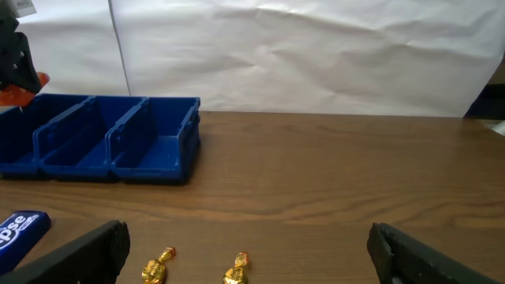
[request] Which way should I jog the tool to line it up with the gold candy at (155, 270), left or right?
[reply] left
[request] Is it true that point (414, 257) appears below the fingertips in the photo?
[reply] yes
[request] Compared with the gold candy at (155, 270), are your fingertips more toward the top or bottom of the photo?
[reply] top
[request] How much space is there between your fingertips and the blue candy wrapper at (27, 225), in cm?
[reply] 31.1
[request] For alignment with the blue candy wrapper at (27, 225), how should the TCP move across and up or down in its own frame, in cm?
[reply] 24.8 left and 13.7 down
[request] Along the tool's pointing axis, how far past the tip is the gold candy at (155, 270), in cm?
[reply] 9.0
